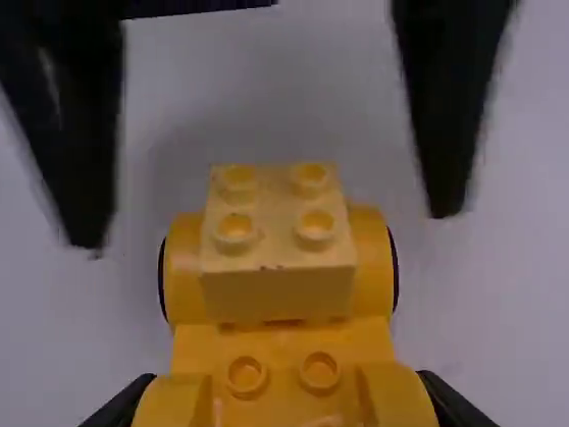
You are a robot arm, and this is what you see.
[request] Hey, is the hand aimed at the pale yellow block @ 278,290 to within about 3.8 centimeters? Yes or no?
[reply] yes
